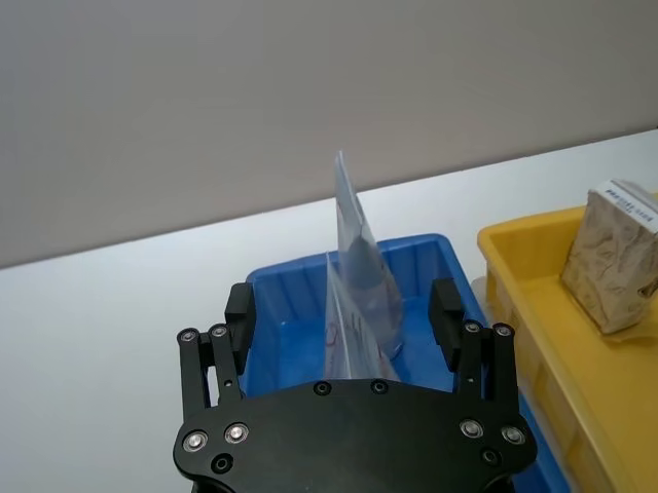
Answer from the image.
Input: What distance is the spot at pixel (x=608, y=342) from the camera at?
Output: 33.0 cm.
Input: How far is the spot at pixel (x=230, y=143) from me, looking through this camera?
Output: 44.8 cm.
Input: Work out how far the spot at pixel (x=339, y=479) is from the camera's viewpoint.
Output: 9.9 cm.
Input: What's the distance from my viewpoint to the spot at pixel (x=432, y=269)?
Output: 38.2 cm.
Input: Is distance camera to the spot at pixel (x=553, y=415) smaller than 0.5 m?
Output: Yep.
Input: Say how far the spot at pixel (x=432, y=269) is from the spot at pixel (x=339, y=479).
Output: 30.1 cm.
